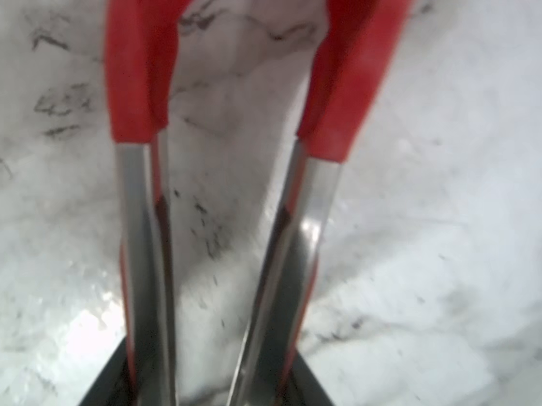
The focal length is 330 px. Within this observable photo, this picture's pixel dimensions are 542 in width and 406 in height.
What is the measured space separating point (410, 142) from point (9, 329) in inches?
4.95

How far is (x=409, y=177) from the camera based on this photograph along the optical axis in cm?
10.0

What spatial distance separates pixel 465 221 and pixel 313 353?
0.061 meters

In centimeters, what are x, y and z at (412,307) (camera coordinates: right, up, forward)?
(4.4, -3.1, 11.9)

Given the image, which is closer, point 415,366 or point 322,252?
point 322,252

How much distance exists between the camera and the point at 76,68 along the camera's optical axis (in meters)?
0.066

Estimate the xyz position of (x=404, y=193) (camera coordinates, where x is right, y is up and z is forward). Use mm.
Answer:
(37, 3, 101)

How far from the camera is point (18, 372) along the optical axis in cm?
9.4

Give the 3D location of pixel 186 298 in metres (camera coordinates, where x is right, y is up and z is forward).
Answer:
(-0.026, -0.027, 0.098)

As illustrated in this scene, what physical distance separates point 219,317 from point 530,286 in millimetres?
102

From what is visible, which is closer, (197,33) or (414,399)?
(197,33)

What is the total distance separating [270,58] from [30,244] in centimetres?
7.9

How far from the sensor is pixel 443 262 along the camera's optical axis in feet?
0.376

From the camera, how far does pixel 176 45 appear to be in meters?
0.069

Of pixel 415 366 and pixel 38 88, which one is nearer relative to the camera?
pixel 38 88

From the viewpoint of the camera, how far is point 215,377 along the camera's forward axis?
0.113m

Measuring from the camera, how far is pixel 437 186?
0.103 meters

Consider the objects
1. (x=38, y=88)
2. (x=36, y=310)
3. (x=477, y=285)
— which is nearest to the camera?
(x=38, y=88)

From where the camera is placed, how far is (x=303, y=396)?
0.251 ft

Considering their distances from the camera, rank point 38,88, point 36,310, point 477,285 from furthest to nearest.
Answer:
point 477,285 > point 36,310 > point 38,88

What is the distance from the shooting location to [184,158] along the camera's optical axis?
8.1 cm
